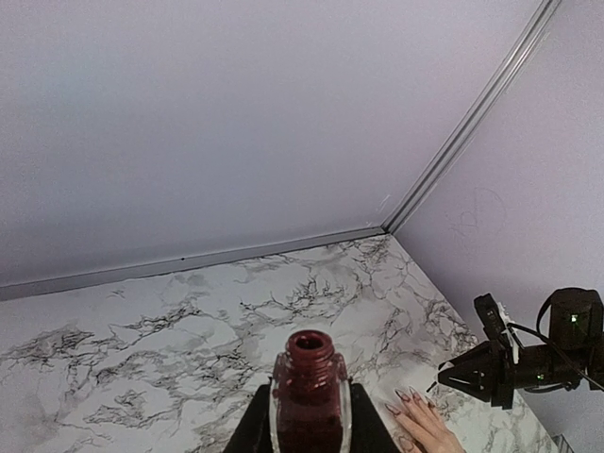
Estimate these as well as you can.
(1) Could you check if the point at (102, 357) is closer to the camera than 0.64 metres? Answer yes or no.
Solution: Yes.
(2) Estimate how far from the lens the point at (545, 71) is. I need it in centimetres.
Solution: It's roughly 49.1 centimetres from the lens.
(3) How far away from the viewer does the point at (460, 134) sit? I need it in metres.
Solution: About 0.647 metres from the camera.
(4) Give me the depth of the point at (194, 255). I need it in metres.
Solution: Its depth is about 0.463 metres.
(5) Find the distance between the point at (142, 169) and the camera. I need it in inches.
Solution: Looks like 12.4 inches.
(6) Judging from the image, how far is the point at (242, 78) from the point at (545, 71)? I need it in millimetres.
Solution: 634 millimetres
